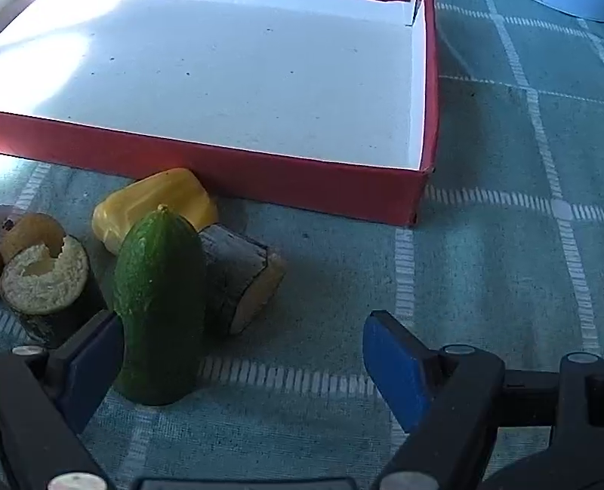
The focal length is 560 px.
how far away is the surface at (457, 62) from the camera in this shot Around 0.351 m
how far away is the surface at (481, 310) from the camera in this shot Around 0.232 m
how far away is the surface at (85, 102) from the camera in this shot Around 0.292 m
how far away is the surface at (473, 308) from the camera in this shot Around 0.232 m
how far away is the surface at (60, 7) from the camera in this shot Around 0.358 m
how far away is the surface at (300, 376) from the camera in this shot Around 0.208 m
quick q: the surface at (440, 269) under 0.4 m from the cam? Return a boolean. True
